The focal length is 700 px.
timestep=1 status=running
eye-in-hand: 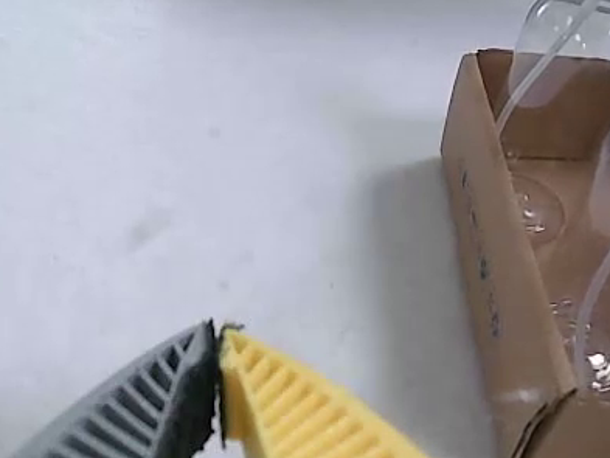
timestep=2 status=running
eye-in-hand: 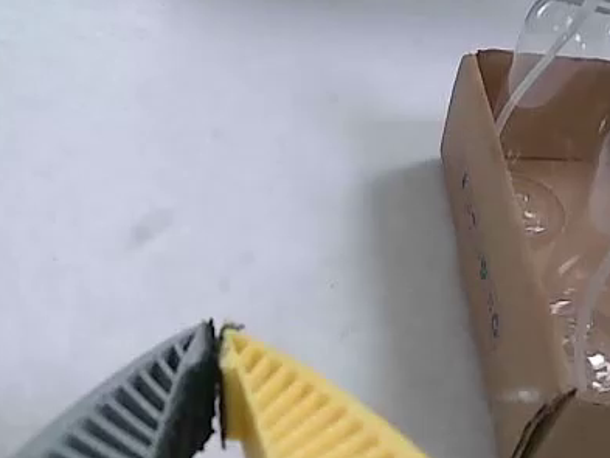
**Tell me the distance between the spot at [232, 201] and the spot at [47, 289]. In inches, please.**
3.8

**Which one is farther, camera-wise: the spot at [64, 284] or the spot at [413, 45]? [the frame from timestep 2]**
spot at [413, 45]

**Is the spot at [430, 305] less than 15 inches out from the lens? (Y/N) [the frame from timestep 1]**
Y

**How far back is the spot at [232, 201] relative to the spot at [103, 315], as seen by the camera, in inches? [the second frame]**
2.0

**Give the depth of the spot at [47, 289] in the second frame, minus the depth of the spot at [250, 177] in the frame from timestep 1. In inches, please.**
-2.1

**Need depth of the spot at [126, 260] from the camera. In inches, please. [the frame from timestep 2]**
12.5

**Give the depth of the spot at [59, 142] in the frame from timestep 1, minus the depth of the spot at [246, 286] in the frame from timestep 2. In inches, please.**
2.4

